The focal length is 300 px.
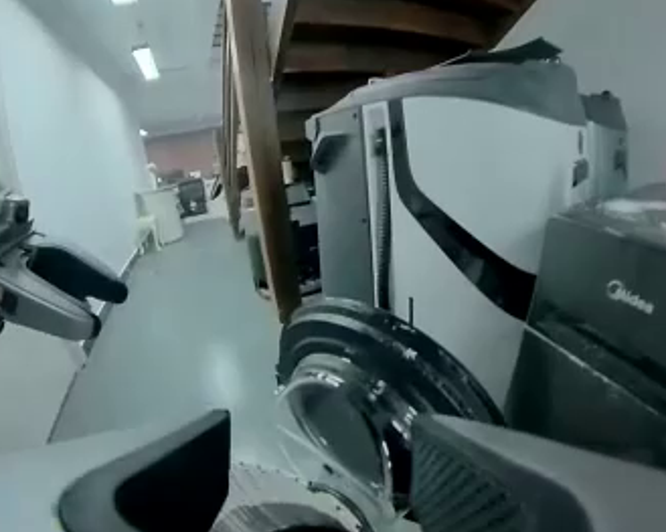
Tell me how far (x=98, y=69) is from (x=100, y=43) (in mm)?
317

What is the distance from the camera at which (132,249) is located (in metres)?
3.251

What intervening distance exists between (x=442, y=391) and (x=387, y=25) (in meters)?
1.497

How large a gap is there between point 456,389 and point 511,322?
28.6 centimetres

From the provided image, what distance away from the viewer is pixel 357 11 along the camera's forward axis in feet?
3.582

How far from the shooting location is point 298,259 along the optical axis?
1824 millimetres

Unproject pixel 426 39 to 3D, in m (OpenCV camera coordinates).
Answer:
(0.508, -1.216, 1.394)

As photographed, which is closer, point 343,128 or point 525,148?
point 525,148

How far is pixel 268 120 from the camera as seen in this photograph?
134.8cm

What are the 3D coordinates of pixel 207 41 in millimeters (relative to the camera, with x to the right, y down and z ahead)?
(-1550, -2833, 3158)

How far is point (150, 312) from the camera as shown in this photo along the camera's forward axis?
215.7cm

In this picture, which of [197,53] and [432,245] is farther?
[197,53]

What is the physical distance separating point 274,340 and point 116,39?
379.9 centimetres

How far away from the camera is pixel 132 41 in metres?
2.710

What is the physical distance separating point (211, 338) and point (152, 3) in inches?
122.24

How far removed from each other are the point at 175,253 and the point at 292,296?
2338mm

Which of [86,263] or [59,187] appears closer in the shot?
[86,263]

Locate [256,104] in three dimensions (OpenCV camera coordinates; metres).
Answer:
(-0.355, -0.759, 1.306)

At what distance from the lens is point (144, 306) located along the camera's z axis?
2255 millimetres

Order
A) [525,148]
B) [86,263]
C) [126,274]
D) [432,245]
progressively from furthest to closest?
[126,274], [432,245], [525,148], [86,263]

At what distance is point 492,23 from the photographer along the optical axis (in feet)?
4.397

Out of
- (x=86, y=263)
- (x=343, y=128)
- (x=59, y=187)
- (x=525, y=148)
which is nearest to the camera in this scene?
(x=86, y=263)

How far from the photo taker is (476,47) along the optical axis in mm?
1467
